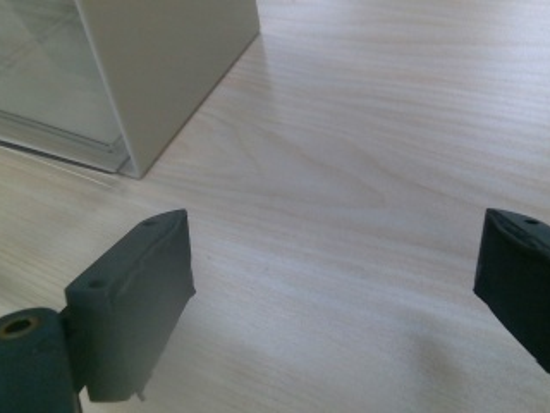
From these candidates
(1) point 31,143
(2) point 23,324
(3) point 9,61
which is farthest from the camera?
(3) point 9,61

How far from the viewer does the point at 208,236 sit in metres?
0.157

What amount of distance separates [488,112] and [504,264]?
0.403 feet

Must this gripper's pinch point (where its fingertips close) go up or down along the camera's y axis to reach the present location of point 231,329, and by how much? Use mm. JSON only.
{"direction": "down", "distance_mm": 37}

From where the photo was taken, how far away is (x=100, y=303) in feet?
0.214

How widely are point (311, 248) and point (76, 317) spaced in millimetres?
95

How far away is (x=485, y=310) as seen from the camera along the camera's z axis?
12.5 cm

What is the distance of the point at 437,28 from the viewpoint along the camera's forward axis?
217mm

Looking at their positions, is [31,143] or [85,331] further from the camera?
[31,143]

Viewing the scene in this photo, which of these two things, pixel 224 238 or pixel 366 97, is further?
pixel 366 97

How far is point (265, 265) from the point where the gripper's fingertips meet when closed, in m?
0.044

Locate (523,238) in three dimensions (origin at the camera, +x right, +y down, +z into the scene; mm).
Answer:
(54, 7, 77)

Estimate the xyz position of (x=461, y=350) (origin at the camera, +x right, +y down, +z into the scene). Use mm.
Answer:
(62, 48, 120)

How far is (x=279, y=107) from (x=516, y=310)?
5.82 inches

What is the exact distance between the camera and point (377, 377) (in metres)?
0.119

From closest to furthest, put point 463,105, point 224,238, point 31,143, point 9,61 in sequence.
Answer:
1. point 224,238
2. point 463,105
3. point 31,143
4. point 9,61

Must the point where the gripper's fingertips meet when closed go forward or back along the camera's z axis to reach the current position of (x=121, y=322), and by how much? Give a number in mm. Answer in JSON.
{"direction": "back", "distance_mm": 43}

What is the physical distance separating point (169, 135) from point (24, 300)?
0.092 metres

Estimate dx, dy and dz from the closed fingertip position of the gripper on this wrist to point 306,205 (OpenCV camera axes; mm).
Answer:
(-3, -7, 48)

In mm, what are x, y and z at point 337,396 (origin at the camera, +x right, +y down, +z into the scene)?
(20, 61, 118)

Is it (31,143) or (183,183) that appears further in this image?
(31,143)

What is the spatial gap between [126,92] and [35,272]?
8.2 centimetres

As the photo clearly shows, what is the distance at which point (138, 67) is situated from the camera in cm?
15.8

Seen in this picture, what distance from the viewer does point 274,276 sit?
0.144 m

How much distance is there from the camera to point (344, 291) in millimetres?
136

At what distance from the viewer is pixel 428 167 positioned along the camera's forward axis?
16.2cm

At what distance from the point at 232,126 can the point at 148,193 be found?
0.053m
